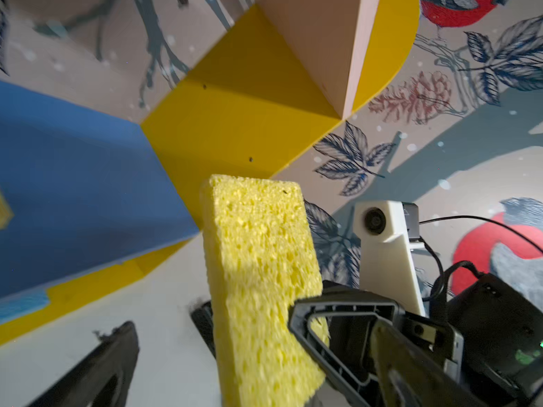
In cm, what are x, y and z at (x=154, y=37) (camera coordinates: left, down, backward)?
(22.8, -30.2, -43.2)

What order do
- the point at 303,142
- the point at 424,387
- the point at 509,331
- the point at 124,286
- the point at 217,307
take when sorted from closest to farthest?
the point at 424,387, the point at 217,307, the point at 509,331, the point at 303,142, the point at 124,286

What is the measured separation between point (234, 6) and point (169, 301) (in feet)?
1.804

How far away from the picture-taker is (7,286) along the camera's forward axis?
139 mm

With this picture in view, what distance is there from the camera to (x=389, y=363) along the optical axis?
0.089 meters

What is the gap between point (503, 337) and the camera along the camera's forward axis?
0.625 ft

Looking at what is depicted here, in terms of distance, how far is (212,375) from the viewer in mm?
417

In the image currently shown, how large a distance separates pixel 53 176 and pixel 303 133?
0.900 ft

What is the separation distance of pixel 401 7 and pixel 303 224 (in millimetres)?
281

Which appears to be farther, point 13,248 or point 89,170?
point 89,170

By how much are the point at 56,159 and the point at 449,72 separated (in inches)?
28.62

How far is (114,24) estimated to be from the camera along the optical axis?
37.3 centimetres

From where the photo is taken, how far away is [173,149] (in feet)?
1.188

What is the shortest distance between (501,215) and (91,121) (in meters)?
0.769

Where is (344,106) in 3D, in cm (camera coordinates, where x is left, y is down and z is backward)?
(-7.6, -9.5, -25.2)

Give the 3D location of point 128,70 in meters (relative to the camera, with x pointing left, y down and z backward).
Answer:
(0.292, -0.254, -0.453)

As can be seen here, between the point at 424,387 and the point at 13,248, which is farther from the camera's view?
the point at 13,248

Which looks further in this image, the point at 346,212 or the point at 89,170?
the point at 346,212

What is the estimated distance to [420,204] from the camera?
0.576 m

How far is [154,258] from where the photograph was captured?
1.249 ft

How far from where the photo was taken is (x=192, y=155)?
0.355 metres

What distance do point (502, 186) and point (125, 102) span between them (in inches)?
33.00

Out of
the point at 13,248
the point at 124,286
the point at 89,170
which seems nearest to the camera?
the point at 13,248
